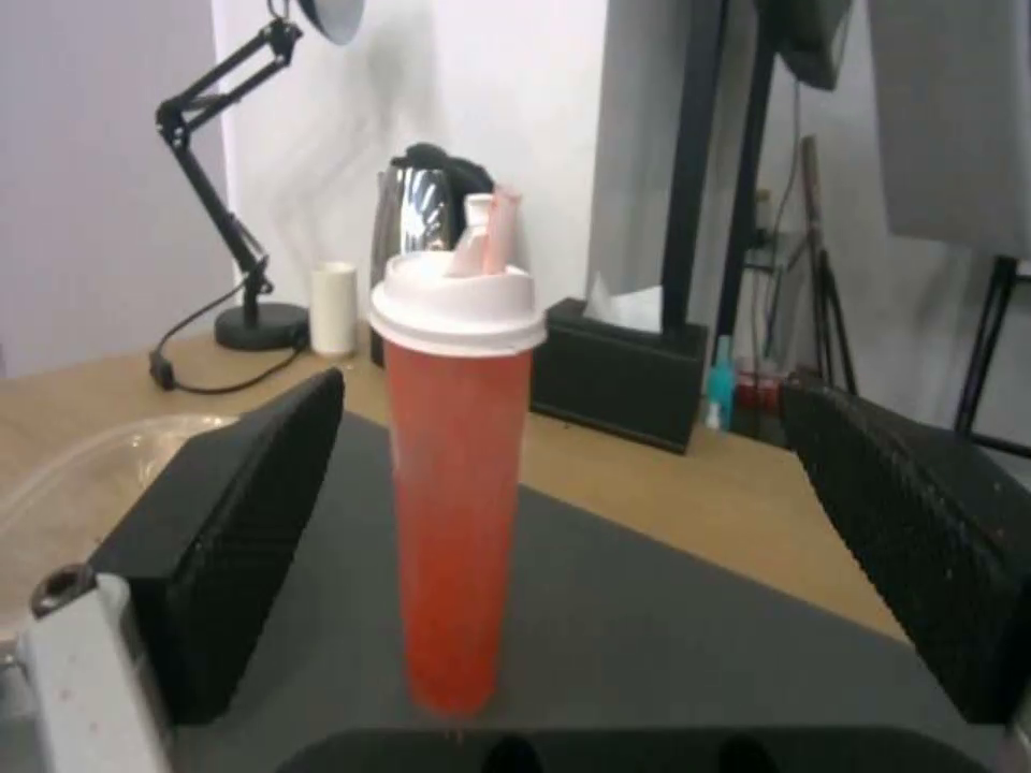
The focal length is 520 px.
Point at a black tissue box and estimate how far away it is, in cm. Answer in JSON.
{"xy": [613, 379], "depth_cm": 61.6}
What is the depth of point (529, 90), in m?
0.72
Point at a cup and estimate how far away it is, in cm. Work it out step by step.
Position in the image: (334, 280)
Edges: (309, 309), (356, 309)
Span in the image = 356 − 309 = 47 px
Actual span ≈ 6.6 cm
Distance from the camera = focal length × actual span ÷ span in the image = 520 × 6.6 ÷ 47 = 73.0 cm
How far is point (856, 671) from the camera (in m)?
0.35
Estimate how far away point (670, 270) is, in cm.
78.6
